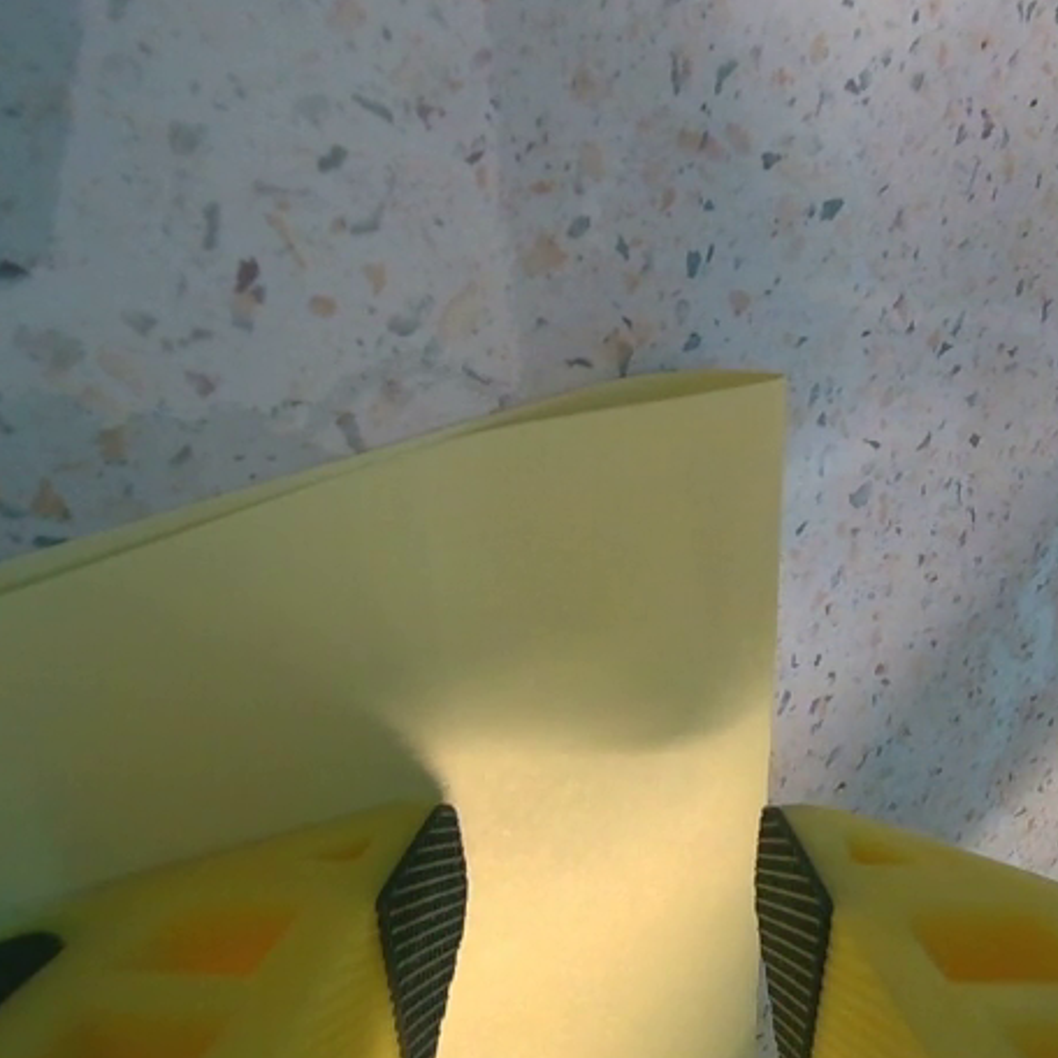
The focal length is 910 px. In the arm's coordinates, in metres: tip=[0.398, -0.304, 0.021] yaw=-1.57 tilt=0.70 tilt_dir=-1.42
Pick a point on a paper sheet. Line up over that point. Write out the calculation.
Paper sheet: pixel (506, 618)
Going straight down, the gripper lands at: (549, 797)
Gap right in the image ≈ -0.005 m
Gap up in the image ≈ 0.024 m
Image right, in the arm's axes = (cos(yaw), sin(yaw)) = (cos(-1.57), sin(-1.57)) = (0.001, -1.000)
Image up, in the arm's axes = (-sin(yaw), cos(yaw)) = (1.000, 0.001)
Move = gap right × image right + gap up × image up = -0.005 × (0.001, -1.000) + 0.024 × (1.000, 0.001) = (0.024, 0.005) m
Target = tip + move = (0.398, -0.304) + (0.024, 0.005) = (0.422, -0.299) m
Distance to move = √(0.024² + 0.005²) = 0.025 m
Lined up to begin with (within 0.02 m)? 0.025 ≥ 0.02, so no
